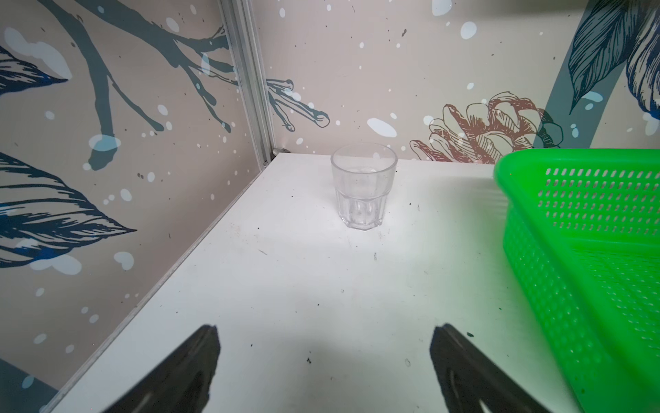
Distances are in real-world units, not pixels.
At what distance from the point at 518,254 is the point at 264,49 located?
0.53 metres

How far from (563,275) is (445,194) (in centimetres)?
23.3

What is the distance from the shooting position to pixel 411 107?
17.57 inches

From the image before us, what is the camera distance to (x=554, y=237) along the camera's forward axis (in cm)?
15.9

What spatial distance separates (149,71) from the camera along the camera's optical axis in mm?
301

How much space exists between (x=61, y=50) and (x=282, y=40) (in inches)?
13.09

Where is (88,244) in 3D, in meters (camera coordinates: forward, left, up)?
(0.251, 0.258, -0.043)

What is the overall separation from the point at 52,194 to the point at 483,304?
1.411 ft

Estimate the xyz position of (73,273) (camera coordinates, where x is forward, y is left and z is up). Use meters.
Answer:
(0.240, 0.262, -0.070)

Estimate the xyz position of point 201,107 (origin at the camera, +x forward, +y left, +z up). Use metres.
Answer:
(0.385, 0.207, 0.146)

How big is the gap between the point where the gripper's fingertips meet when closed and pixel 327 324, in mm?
140

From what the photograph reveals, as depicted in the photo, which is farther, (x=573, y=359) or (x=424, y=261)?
(x=424, y=261)

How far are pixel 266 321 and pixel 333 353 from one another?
0.07m

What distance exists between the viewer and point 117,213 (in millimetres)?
275

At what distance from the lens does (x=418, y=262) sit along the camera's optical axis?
0.27 metres

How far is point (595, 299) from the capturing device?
0.12 m

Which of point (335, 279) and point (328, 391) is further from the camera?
point (335, 279)

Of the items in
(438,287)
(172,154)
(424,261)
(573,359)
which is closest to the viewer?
(573,359)

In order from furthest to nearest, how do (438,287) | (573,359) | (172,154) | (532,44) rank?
(532,44) > (172,154) > (438,287) > (573,359)

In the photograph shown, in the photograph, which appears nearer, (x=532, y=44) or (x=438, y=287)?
(x=438, y=287)

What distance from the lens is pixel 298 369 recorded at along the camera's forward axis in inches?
7.70

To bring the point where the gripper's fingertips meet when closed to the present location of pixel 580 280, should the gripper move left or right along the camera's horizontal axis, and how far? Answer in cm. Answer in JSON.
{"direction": "right", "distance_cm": 14.7}

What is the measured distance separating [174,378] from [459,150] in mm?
511

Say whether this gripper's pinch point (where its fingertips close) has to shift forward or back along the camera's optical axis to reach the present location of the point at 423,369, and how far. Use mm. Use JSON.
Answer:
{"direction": "forward", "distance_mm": 93}

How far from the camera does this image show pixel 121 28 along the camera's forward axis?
26.8 cm

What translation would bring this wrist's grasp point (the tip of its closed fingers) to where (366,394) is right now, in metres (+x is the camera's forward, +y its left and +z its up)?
(0.083, -0.031, -0.089)

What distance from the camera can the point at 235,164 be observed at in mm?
478
